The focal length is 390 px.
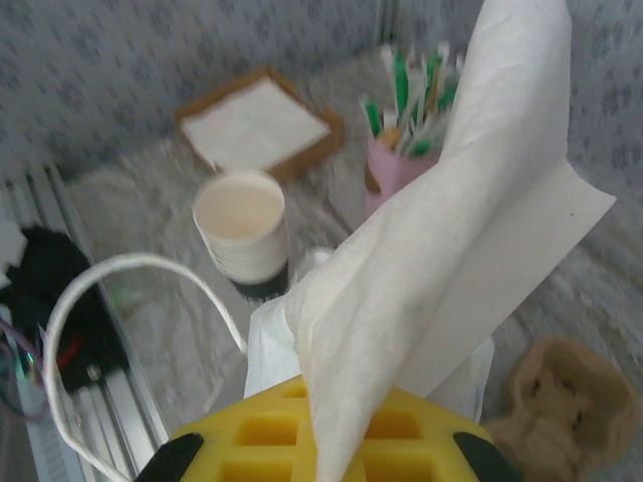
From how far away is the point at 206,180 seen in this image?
2.087 feet

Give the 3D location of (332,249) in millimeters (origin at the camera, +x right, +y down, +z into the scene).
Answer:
(13, 11, 557)

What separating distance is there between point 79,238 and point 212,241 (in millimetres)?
337

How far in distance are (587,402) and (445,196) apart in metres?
0.452

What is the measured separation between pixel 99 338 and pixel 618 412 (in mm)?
565

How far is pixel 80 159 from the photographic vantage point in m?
0.691

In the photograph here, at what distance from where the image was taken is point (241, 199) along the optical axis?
39.8cm

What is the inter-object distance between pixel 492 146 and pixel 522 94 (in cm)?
1.7

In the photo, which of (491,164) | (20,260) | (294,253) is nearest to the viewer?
(491,164)

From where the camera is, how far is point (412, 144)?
1.332ft

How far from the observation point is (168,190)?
62.7cm

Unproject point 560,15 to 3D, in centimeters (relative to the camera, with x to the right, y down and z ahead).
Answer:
(6.0, -5.7, 9.8)

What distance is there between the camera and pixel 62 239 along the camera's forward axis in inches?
17.01

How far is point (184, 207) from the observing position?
0.606 m

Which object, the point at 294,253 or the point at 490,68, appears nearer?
the point at 490,68

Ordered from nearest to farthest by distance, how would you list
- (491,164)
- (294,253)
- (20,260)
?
1. (491,164)
2. (20,260)
3. (294,253)

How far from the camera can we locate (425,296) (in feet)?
0.216

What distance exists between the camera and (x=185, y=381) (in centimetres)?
46.0

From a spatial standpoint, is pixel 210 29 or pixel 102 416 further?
pixel 210 29

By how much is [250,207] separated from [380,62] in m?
0.570

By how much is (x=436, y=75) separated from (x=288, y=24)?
44.3cm

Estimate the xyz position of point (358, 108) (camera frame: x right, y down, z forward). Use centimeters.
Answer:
(6.6, -24.7, 72.9)

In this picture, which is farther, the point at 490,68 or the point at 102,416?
the point at 102,416
